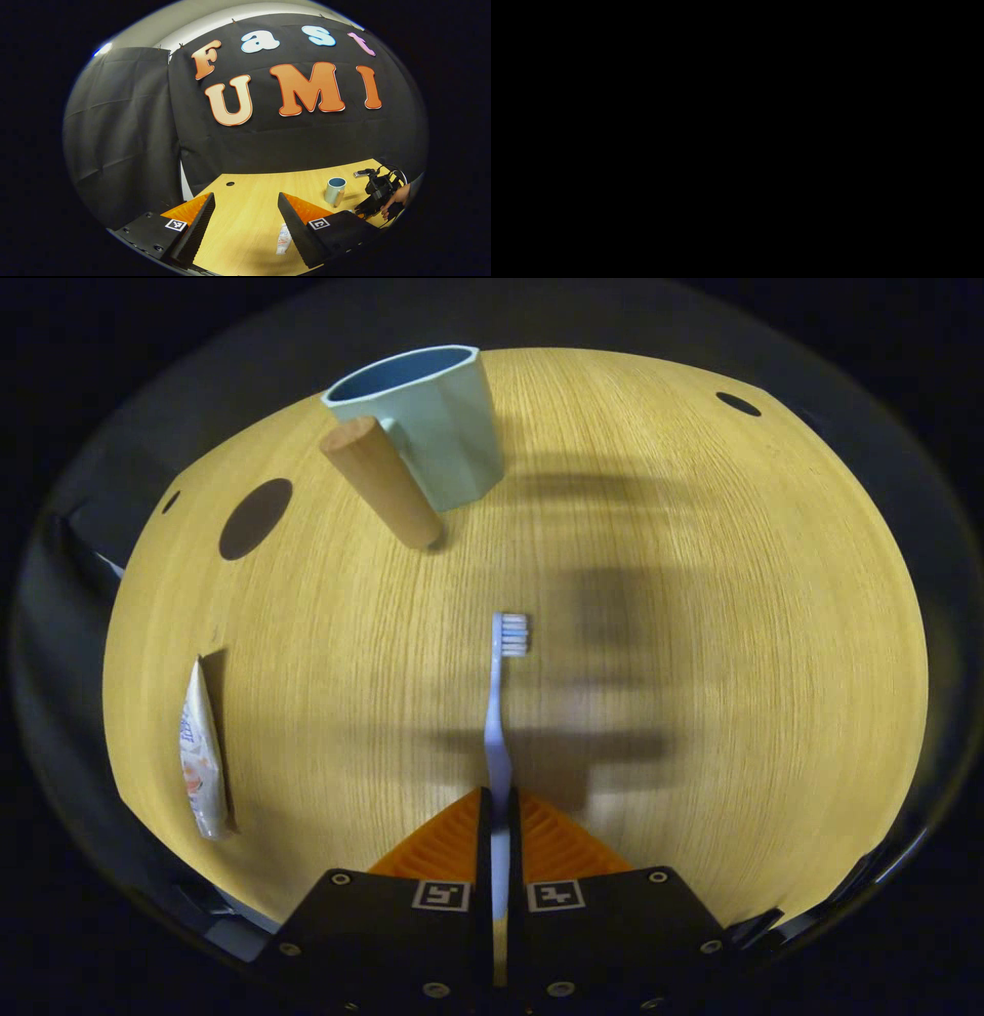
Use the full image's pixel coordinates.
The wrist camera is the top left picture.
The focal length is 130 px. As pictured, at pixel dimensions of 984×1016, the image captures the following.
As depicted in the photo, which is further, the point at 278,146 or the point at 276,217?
the point at 278,146

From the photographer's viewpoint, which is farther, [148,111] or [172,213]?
[148,111]

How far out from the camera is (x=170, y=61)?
69.2 cm

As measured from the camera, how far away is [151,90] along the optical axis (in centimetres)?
63.6

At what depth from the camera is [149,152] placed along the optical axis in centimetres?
63.5

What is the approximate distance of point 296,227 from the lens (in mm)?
70

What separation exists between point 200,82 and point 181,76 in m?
0.19

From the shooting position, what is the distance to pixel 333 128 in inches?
23.53

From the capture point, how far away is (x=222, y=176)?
92.1 cm

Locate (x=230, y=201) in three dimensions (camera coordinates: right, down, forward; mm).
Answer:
(-82, 366, 575)

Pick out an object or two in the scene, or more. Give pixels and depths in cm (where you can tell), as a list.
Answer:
- toothpaste tube (282,239)
- cup (335,190): 35.9 cm

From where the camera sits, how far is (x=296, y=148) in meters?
0.70

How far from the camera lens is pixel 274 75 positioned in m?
0.61

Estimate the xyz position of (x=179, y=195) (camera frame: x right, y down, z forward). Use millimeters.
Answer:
(-521, 490, 778)

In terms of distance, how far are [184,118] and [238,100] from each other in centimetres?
41.7

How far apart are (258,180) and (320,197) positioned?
42.0 centimetres

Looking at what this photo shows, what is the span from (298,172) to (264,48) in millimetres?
953

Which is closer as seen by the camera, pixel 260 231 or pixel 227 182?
pixel 260 231
